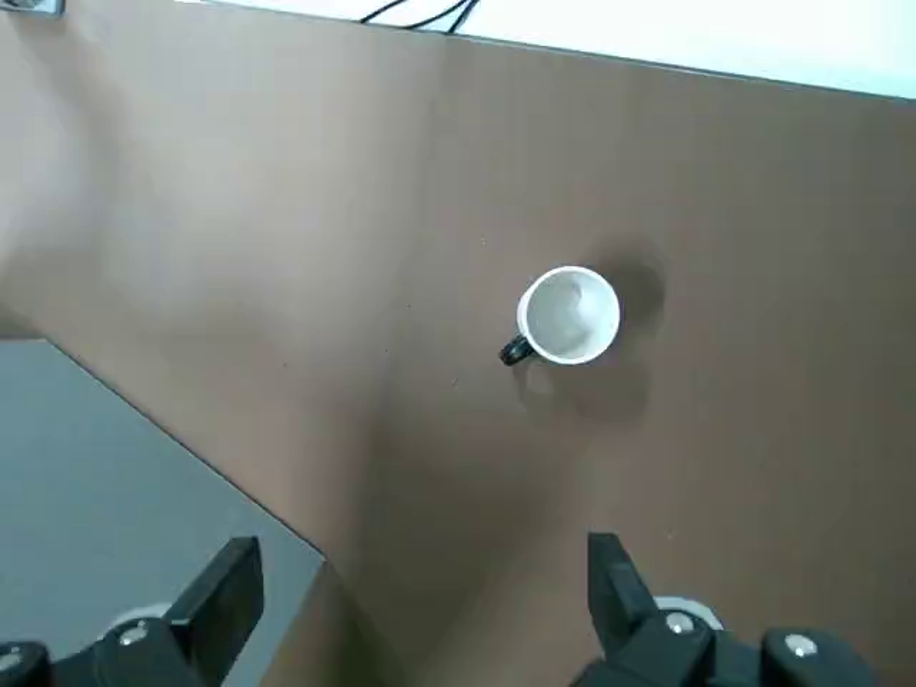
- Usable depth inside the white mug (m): 0.075
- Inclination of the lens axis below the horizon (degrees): 88
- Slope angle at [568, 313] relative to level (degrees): 3
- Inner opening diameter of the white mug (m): 0.089
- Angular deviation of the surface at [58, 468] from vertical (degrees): 2
